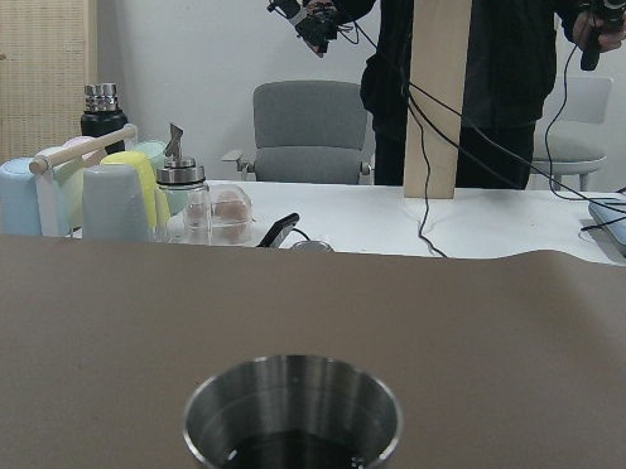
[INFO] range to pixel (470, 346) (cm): 39
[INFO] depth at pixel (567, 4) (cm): 136
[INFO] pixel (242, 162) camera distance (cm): 246
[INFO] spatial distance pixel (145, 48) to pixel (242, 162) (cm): 59
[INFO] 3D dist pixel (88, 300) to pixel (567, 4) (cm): 130
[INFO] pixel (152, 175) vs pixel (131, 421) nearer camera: pixel (131, 421)
